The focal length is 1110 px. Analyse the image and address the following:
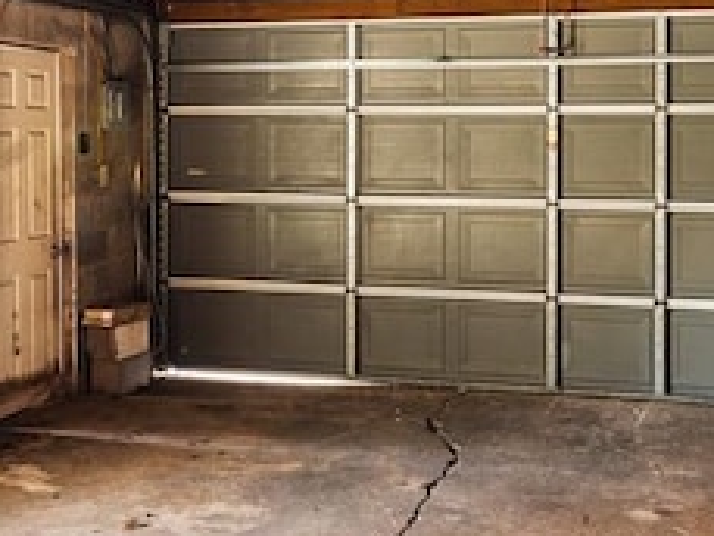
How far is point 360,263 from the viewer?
723 centimetres

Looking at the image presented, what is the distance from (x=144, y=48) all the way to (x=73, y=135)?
3.13ft

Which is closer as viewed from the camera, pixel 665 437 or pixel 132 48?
pixel 665 437

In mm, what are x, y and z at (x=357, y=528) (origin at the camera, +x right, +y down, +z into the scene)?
(-2, 1031, 4597)

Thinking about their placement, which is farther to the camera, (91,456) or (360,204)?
(360,204)

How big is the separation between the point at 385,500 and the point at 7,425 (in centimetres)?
237

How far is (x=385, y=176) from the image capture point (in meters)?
7.10

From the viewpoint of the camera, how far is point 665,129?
21.4 feet

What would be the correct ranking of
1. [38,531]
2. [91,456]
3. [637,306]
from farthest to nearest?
[637,306]
[91,456]
[38,531]

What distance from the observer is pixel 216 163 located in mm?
7426

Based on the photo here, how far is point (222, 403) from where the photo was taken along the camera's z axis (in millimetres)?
6780

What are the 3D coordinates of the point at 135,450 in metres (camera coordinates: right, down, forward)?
(-1.12, 0.90, 5.72)

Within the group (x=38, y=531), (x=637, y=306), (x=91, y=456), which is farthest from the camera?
(x=637, y=306)

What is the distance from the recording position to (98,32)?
22.6 ft

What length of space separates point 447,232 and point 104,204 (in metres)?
2.19

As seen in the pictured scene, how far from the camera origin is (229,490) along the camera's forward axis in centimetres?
507

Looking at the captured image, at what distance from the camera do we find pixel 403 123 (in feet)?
23.0

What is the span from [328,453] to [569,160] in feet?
7.85

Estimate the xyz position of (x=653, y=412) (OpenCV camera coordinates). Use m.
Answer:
(1.67, 0.80, 6.42)

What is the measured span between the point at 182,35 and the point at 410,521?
13.1 feet

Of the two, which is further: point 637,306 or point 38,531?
point 637,306

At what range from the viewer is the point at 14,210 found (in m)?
6.27

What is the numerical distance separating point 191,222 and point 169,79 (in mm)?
982
